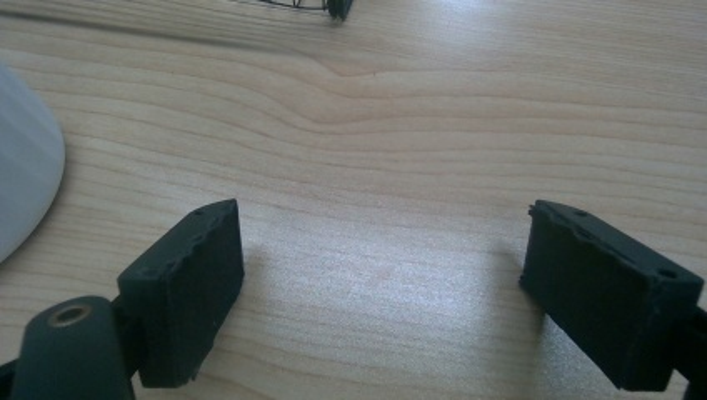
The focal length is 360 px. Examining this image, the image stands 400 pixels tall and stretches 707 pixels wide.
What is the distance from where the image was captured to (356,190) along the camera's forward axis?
117mm

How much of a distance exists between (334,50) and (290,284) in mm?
97

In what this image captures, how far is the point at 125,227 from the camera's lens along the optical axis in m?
0.110

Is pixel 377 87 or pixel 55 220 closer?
pixel 55 220

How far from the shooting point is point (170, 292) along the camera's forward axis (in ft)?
0.197

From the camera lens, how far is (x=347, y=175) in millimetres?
119

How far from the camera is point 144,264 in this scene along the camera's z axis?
0.062 m

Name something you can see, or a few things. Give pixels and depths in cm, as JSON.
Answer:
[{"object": "mug", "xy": [24, 167], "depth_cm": 10.0}]

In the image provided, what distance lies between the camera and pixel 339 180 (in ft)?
0.389

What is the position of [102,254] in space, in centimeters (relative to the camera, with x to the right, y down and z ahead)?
(-7.4, 1.6, 10.6)

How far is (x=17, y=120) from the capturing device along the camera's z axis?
0.326 feet

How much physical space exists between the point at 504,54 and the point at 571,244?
0.103 metres

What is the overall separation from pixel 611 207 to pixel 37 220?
176 mm

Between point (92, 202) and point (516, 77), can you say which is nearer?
point (92, 202)

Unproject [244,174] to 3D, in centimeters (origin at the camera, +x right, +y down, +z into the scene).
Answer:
(-3.6, -0.8, 12.0)

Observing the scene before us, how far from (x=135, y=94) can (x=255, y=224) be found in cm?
7.6

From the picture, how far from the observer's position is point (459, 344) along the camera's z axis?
95mm

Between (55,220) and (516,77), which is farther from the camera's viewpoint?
(516,77)
